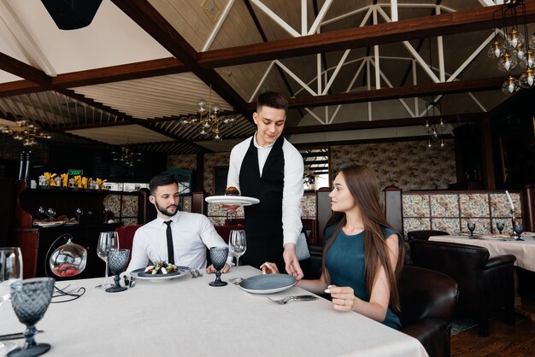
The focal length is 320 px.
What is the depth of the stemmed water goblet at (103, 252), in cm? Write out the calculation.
Endpoints: (107, 231), (107, 288)
Actual size ≈ 23.8 cm
Size in the image = 288 − 231 = 57 px
Distance = focal length × actual size ÷ size in the image = 320 × 23.8 ÷ 57 = 133.6 cm
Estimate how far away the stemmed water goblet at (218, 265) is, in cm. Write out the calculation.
Endpoints: (219, 246), (219, 286)
Actual size ≈ 16.3 cm
Size in the image = 286 − 246 = 40 px
Distance = focal length × actual size ÷ size in the image = 320 × 16.3 ÷ 40 = 130.4 cm
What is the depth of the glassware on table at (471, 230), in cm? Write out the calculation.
Endpoints: (471, 221), (471, 237)
Actual size ≈ 19.3 cm
Size in the image = 237 − 221 = 16 px
Distance = focal length × actual size ÷ size in the image = 320 × 19.3 ÷ 16 = 386.0 cm
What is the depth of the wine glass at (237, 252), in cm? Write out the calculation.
Endpoints: (236, 229), (237, 284)
Actual size ≈ 23.8 cm
Size in the image = √((237 − 236)² + (284 − 229)²) = 55 px
Distance = focal length × actual size ÷ size in the image = 320 × 23.8 ÷ 55 = 138.5 cm
